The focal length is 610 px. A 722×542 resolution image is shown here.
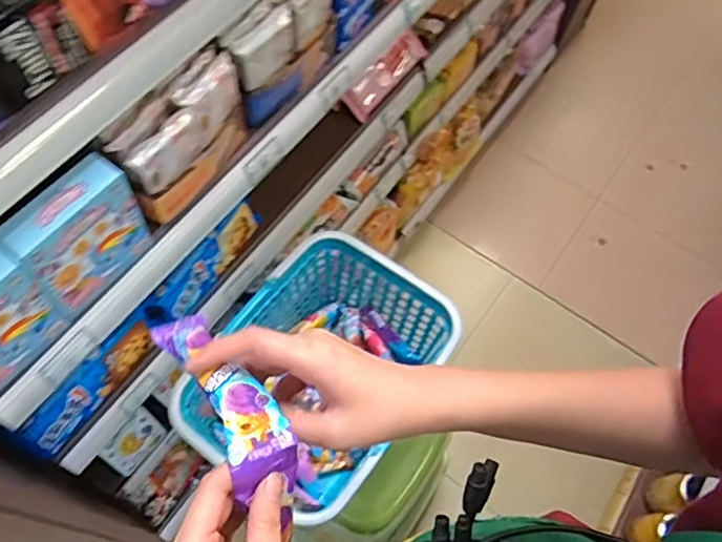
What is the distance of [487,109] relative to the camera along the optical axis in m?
1.706

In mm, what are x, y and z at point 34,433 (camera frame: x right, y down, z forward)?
(-400, 198, 729)

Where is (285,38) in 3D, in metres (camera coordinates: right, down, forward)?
(-0.088, -0.271, 0.710)

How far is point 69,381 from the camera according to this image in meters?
0.748

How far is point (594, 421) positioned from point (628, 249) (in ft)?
4.877

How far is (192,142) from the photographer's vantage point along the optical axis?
0.650 metres

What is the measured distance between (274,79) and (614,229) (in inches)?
52.94

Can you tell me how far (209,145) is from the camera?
2.219ft

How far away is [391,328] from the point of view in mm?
1033

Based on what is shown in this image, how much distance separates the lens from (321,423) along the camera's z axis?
371 millimetres

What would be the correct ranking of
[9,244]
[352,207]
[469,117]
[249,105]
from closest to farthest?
1. [9,244]
2. [249,105]
3. [352,207]
4. [469,117]

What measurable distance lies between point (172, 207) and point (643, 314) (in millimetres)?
1436

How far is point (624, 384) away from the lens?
0.428m

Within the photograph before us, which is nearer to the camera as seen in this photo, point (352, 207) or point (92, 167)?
point (92, 167)

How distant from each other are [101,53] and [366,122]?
23.01 inches

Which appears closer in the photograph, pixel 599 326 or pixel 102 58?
pixel 102 58

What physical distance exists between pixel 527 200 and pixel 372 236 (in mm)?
699

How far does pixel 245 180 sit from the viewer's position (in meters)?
0.747

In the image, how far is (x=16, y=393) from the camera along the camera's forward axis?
59.6 cm

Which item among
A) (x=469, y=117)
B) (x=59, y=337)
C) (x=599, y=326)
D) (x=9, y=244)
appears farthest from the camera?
(x=599, y=326)

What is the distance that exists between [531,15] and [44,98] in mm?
1489

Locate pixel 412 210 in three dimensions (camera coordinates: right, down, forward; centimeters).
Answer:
(12.0, -14.1, 143.6)
